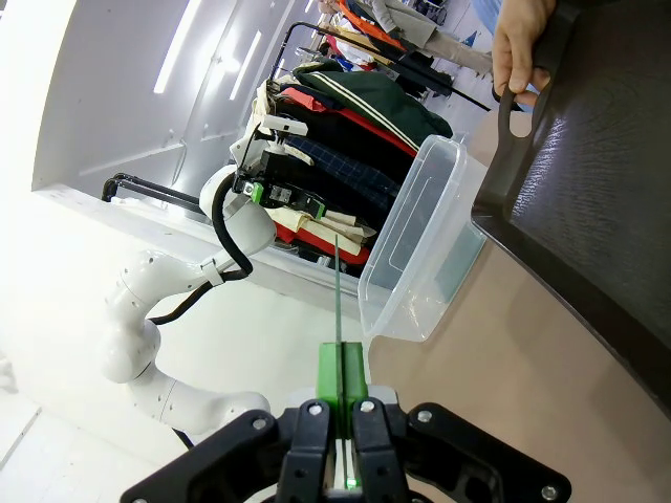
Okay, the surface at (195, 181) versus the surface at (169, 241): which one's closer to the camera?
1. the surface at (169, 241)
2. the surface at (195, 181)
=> 1
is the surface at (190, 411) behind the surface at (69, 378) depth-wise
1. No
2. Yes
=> 1
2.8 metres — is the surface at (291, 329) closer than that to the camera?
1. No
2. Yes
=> 2
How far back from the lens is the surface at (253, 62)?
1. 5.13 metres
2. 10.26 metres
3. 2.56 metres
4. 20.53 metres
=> 1
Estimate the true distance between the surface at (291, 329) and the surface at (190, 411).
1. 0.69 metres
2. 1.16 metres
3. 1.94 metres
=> 2
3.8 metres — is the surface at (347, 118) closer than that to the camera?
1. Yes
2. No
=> 1
